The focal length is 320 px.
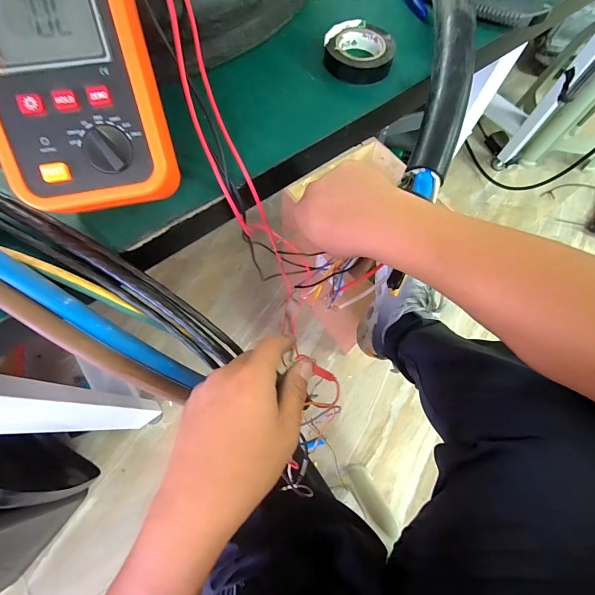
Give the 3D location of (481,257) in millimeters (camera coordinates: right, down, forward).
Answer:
(119, -26, 207)

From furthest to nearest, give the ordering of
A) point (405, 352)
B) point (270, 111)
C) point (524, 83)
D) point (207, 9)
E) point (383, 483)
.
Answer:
1. point (524, 83)
2. point (383, 483)
3. point (405, 352)
4. point (270, 111)
5. point (207, 9)

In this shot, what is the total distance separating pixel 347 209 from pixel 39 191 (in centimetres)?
21.3

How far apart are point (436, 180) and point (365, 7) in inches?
10.45

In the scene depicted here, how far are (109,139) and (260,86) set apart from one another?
18.5cm

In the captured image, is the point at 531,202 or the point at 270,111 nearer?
the point at 270,111

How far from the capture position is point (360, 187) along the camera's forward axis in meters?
0.257

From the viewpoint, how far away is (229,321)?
1166 millimetres

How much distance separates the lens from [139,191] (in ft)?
0.727

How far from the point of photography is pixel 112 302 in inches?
9.65

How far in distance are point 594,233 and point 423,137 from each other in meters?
1.459

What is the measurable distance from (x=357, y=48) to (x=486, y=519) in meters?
0.469

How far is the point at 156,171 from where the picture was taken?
21.8cm

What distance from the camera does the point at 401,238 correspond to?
231 millimetres

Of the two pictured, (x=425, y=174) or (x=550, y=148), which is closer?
(x=425, y=174)

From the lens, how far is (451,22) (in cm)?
32.9

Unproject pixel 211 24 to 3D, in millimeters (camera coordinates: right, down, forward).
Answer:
(-74, -233, 272)

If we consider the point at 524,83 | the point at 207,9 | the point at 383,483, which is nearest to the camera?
the point at 207,9

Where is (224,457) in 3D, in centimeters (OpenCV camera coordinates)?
(-4.3, 9.4, 18.7)

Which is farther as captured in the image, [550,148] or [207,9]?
[550,148]

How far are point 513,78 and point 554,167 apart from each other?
24.25 inches

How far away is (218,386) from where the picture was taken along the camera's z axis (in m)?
0.206

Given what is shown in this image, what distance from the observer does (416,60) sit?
349 mm
